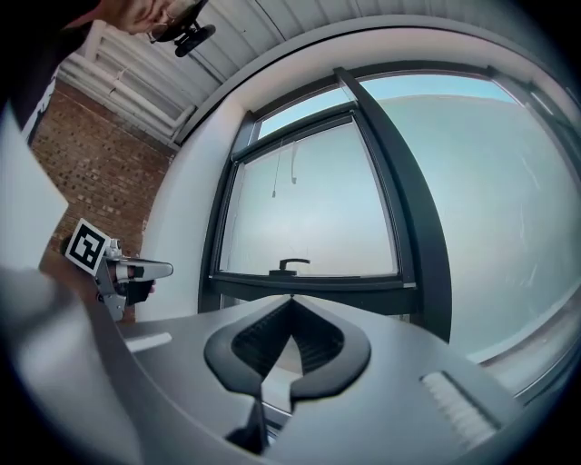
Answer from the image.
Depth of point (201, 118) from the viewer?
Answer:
Approx. 114.3 cm.
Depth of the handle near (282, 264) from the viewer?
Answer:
Approx. 50.2 cm.
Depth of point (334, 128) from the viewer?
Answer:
Approx. 61.9 cm.
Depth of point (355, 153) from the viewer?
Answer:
Approx. 52.3 cm.
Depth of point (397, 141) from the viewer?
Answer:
Approx. 33.6 cm.
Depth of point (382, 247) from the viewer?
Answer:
Approx. 38.3 cm.
